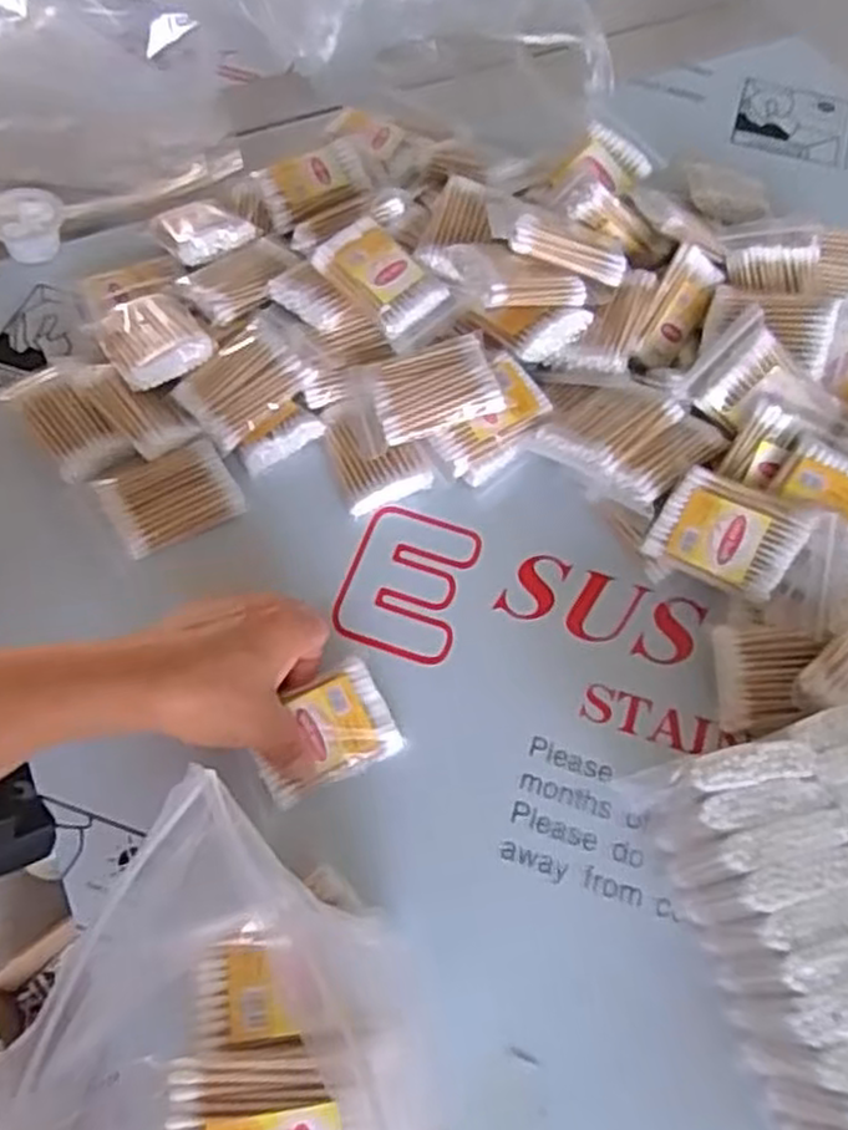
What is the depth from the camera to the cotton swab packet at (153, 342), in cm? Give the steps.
Edges: (123, 301), (181, 377)
Real span across the view: about 6.1 cm
Span in the image = sqrt((181 - 123)^2 + (377 - 301)^2) = 96 px
Focal length: about 880 px
Depth = focal length * real span / span in the image = 880 * 6.1 / 96 = 55.9 cm
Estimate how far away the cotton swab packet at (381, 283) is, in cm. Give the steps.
Edges: (336, 233), (430, 329)
Real span across the view: about 8.5 cm
Span in the image = sqrt((430 - 336)^2 + (329 - 233)^2) = 134 px
Depth = focal length * real span / span in the image = 880 * 8.5 / 134 = 55.8 cm
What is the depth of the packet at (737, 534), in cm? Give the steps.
Edges: (661, 508), (792, 563)
Real span across the view: about 8.2 cm
Span in the image = sqrt((792 - 661)^2 + (563 - 508)^2) = 142 px
Depth = focal length * real span / span in the image = 880 * 8.2 / 142 = 50.8 cm
